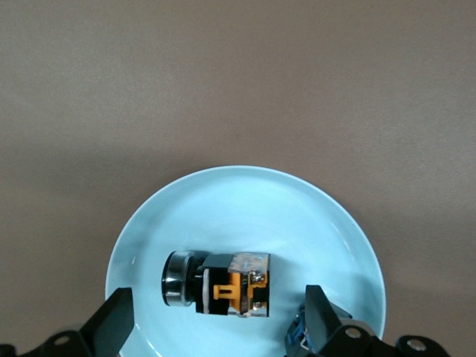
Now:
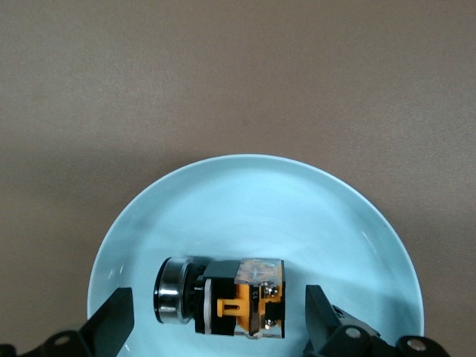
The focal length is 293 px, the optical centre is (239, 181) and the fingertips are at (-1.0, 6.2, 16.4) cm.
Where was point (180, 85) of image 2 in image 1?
[181, 104]
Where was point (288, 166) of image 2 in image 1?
[274, 176]
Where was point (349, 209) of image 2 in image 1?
[326, 212]
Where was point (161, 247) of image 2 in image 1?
[167, 243]
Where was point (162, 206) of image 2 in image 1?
[168, 209]
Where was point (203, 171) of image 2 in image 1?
[203, 179]
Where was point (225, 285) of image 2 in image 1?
[220, 273]
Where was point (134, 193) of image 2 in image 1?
[144, 197]
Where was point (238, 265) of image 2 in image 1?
[231, 257]
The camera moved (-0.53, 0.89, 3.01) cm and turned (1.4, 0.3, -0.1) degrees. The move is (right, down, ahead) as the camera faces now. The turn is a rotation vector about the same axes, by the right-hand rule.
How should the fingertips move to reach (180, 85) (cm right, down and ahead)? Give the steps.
Same point in image 1: (181, 104)
Lens distortion: small
Corrected for the turn = (181, 104) rotated by (-1.4, -0.3, 0.1) degrees = (180, 111)
Parallax in y = 111 - 85 = 26 px
Pixels from centre = 111 - 181 = -70 px
Depth = (focal length * move down - pixels from centre * move ahead) / parallax = (293 * 0.89 - (-70) * 3.01) / 26 = (260.77 - (-210.7)) / 26 = 471.47 / 26 = 18.1 cm
Right of the camera = (x - centre x) * depth / focal length = (180 - 239) * 18.1 / 293 = -3.6 cm
Down from the camera = (y - centre y) * depth / focal length = (85 - 181) * 18.1 / 293 = -5.9 cm
Offset = (right, down, depth) - fingertips = (-3.6, -5.9, 18.1) - (-1.0, 6.2, 16.4) = (-2.6, -12.1, 1.7) cm
Between the fingers? no
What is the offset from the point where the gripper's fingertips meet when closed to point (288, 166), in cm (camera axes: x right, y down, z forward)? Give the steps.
Same point in image 1: (274, 176)
Lens distortion: small
Corrected for the turn = (274, 176) rotated by (-1.4, -0.3, 0.1) degrees = (272, 183)
Parallax in y = 183 - 166 = 17 px
Pixels from centre = 183 - 181 = 2 px
Depth = (focal length * move down - pixels from centre * move ahead) / parallax = (293 * 0.89 - 2 * 3.01) / 17 = (260.77 - 6.02) / 17 = 254.75 / 17 = 15.0 cm
Right of the camera = (x - centre x) * depth / focal length = (288 - 239) * 15.0 / 293 = 2.5 cm
Down from the camera = (y - centre y) * depth / focal length = (166 - 181) * 15.0 / 293 = -0.8 cm
Offset = (right, down, depth) - fingertips = (2.5, -0.8, 15.0) - (-1.0, 6.2, 16.4) = (3.5, -7.0, -1.4) cm
Between the fingers? no
